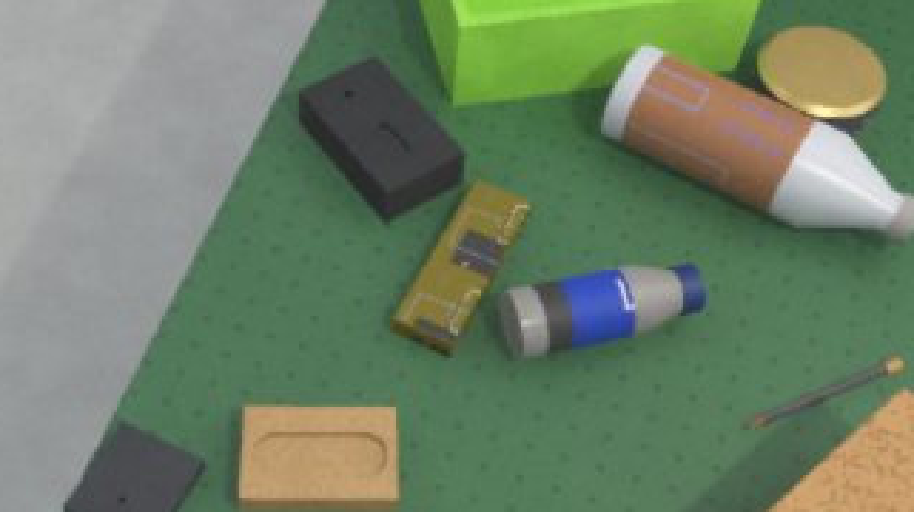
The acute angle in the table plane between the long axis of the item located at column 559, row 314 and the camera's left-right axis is 17°.
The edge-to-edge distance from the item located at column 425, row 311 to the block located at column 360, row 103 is 1.2 cm.
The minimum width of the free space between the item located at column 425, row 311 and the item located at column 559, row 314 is 1.3 cm.
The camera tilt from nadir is 36°.
